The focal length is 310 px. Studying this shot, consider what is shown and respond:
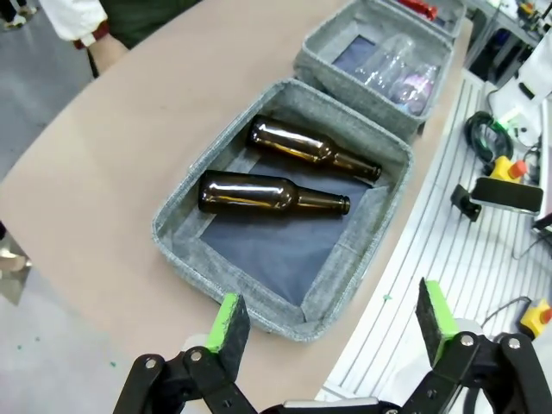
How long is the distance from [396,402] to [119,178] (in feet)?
1.93

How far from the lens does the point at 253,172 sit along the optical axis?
436 millimetres

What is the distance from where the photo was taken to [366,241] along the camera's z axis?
0.40 meters

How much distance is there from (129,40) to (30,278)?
117.0 centimetres

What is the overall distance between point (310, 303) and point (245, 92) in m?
0.35

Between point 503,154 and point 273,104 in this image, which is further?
point 503,154

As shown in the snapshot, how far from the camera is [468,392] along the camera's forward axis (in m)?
0.34

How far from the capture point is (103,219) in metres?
0.40

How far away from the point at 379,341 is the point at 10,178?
0.72 m

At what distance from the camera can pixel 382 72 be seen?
48.3 cm

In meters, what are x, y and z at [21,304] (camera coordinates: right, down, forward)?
(-1.175, 0.429, 1.051)

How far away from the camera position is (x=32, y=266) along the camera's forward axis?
3.702ft

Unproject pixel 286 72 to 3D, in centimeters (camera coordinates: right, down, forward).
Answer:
(1.8, -25.4, 53.0)

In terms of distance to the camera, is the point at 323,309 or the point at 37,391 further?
the point at 37,391

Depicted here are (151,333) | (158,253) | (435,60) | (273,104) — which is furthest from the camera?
(435,60)

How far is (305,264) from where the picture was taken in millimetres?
395

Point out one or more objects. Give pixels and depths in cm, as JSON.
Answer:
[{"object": "brown bottles", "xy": [272, 194], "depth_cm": 37.5}]

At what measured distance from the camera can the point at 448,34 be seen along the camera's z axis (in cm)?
52.1
